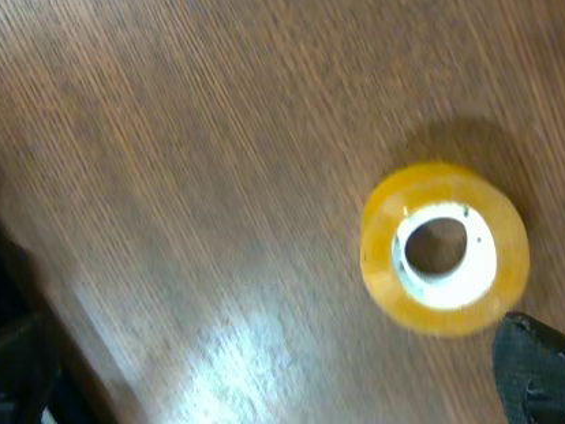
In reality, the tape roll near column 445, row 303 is 5.3 centimeters wide.
